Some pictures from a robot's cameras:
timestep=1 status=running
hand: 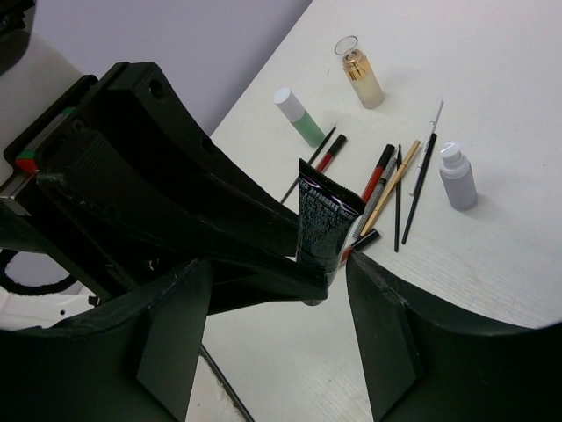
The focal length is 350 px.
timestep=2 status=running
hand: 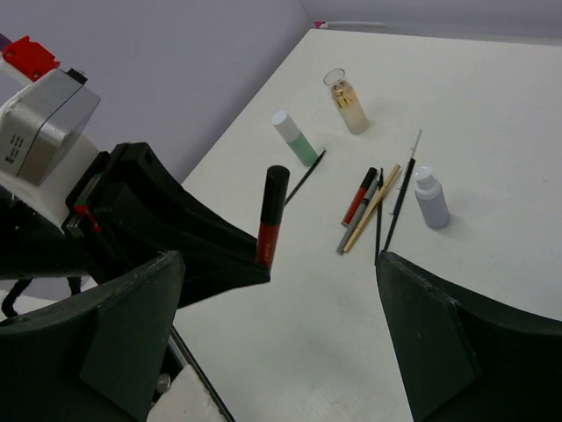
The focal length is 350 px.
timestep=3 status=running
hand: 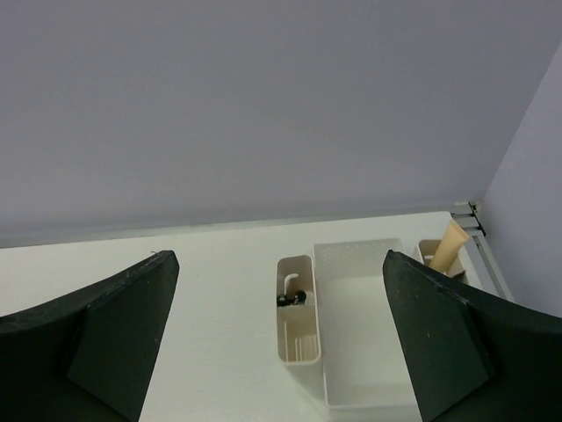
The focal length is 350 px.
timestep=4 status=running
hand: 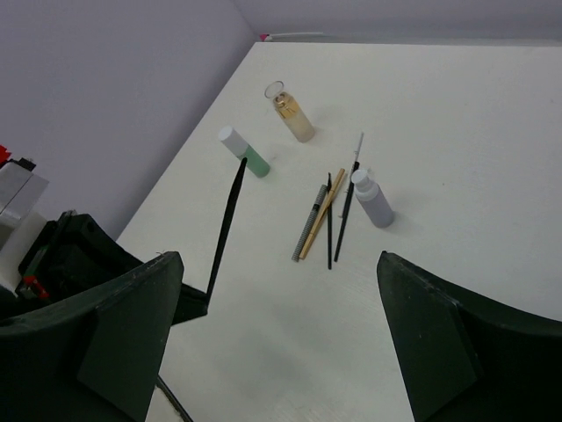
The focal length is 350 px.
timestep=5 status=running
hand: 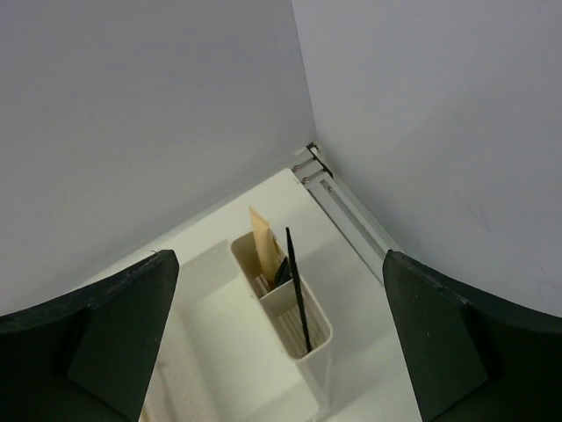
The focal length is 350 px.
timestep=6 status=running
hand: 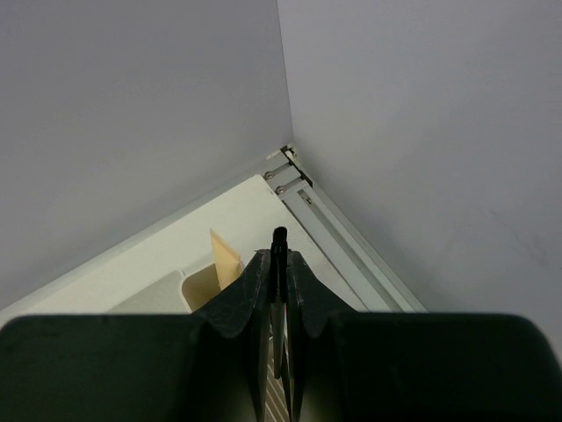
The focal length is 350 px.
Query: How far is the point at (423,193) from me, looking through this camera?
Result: 28 centimeters
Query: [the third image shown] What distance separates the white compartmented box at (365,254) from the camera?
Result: 48 centimeters
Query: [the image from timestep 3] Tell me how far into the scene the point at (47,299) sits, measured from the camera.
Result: 57 centimeters
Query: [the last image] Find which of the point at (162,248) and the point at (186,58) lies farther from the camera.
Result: the point at (162,248)
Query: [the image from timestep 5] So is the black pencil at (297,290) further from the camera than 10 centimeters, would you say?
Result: yes
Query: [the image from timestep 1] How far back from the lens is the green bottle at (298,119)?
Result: 53 centimeters
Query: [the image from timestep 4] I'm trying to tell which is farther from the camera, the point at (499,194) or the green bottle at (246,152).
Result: the green bottle at (246,152)
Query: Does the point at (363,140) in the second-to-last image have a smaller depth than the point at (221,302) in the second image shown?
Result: yes
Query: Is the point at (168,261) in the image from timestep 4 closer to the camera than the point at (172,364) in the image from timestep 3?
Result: yes
